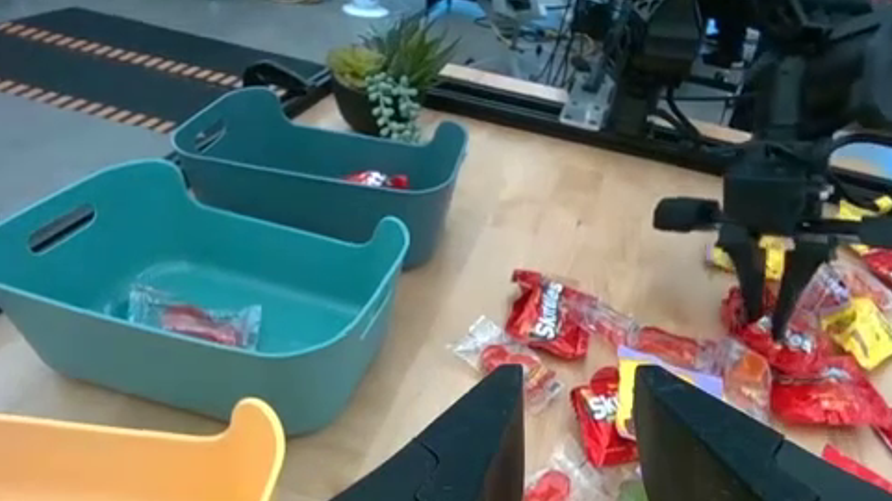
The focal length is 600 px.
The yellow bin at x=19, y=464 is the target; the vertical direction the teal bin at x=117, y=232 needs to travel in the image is down.
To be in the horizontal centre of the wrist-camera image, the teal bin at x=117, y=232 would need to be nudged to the right.
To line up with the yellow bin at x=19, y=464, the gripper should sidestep left.
